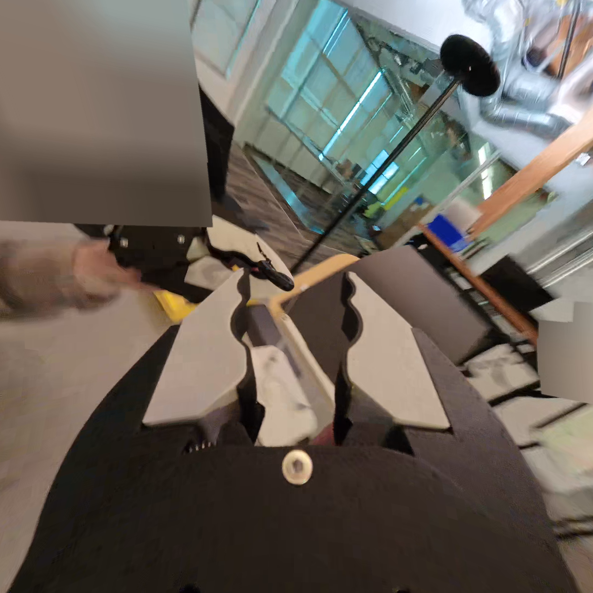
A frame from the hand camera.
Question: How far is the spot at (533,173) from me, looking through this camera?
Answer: 201.6 cm

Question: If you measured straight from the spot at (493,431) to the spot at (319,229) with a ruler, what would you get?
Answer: 449.1 cm

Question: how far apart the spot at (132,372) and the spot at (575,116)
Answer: 336.8 cm

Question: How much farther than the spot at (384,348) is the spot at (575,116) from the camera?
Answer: 193.8 cm

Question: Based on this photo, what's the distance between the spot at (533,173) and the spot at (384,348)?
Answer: 289.2 cm

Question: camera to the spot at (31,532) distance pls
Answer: 26.3 cm

